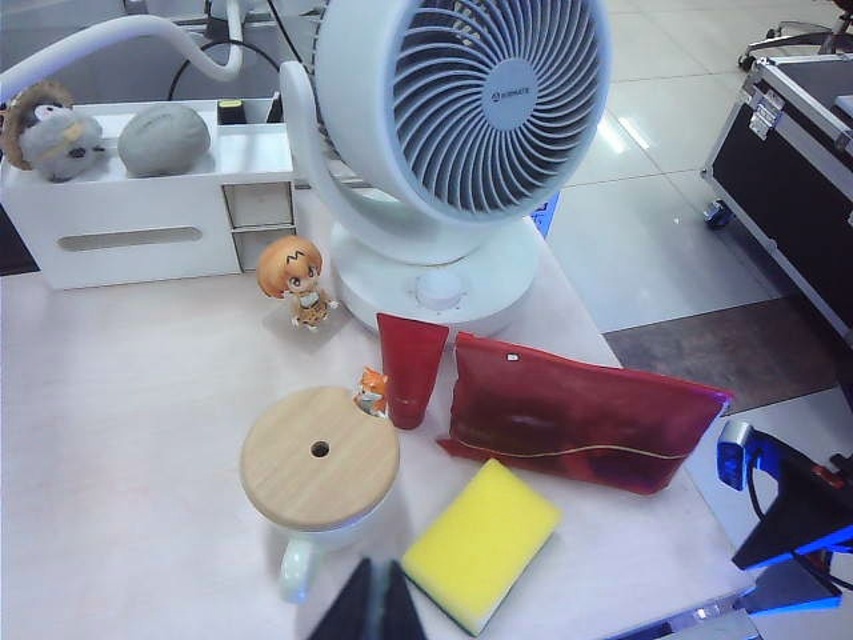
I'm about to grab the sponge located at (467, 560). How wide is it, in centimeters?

Approximately 6.7 cm.

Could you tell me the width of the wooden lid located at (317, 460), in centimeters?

Approximately 9.2 cm.

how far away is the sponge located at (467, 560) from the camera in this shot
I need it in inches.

Approximately 16.4 in.

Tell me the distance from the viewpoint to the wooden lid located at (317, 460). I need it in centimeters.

Approximately 39.9 cm.

